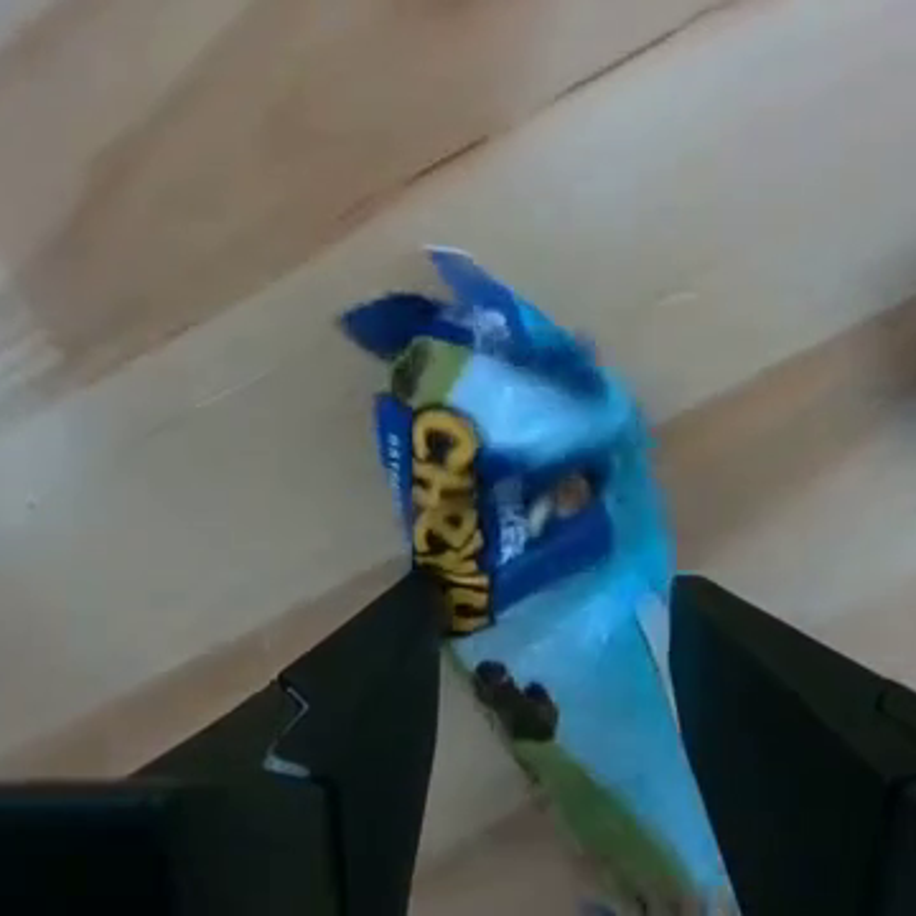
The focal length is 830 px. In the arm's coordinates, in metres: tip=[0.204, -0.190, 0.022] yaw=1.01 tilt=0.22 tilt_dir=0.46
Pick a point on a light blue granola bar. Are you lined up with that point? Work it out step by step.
Light blue granola bar: pixel (525, 510)
Spot straight below the gripper: (550, 597)
Error right in the picture ≈ -0.003 m
Error up in the picture ≈ 0.014 m
Picture right, in the arm's axes = (cos(yaw), sin(yaw)) = (cos(1.01), sin(1.01)) = (0.532, 0.847)
Picture up, in the arm's axes = (-sin(yaw), cos(yaw)) = (-0.847, 0.532)
Move = error right · picture right + error up · picture up = -0.003 · (0.532, 0.847) + 0.014 · (-0.847, 0.532) = (-0.013, 0.005) m
New position = tip + move = (0.204, -0.190) + (-0.013, 0.005) = (0.191, -0.185) m
Distance to move = √((-0.013)² + 0.005²) = 0.014 m
Lined up (within 0.02 m)? 0.014 < 0.02, so yes
